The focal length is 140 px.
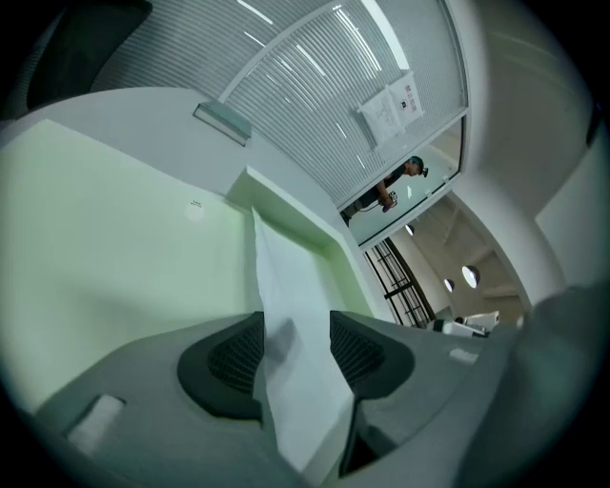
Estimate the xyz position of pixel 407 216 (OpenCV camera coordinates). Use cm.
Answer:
(130.1, -31.3, 155.6)

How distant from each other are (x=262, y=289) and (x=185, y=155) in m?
0.224

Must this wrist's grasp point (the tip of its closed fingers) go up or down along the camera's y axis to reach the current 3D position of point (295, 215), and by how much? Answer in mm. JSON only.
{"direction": "up", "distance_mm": 90}

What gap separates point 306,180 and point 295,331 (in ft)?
2.226

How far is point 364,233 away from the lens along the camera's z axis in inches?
69.01

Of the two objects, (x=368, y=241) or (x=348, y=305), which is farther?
(x=368, y=241)

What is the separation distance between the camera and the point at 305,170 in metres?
0.851

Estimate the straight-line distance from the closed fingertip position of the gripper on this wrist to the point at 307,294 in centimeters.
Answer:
8.2

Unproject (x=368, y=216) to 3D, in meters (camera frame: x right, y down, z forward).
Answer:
(0.742, -0.285, 1.544)

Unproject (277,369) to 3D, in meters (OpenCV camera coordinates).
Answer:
(-0.022, 0.109, 0.098)

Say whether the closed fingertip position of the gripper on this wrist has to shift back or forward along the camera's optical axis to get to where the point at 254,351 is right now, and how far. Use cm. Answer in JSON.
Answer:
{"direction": "back", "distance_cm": 2.5}

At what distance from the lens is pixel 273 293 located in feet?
0.477

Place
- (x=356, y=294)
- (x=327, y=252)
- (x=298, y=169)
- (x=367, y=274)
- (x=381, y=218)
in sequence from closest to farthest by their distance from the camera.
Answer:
(x=356, y=294), (x=327, y=252), (x=367, y=274), (x=298, y=169), (x=381, y=218)

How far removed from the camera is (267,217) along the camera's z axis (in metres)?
0.205

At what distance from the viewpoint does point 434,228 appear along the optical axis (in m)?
3.680

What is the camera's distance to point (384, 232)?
5.586 feet

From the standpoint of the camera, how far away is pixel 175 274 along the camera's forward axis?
86mm

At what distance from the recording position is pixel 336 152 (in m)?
0.803

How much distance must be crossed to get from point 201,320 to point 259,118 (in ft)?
2.708

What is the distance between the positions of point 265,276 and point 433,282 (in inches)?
243.90

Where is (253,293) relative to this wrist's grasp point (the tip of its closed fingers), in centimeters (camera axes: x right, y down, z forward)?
(-5.7, -0.3, 2.1)

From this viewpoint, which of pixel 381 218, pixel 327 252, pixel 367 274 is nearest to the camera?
pixel 327 252

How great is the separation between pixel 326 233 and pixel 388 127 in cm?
101.1

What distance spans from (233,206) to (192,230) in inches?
2.90

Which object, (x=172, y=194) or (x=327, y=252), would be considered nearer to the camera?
(x=172, y=194)

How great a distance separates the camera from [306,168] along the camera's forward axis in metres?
0.842

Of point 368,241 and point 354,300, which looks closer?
point 354,300
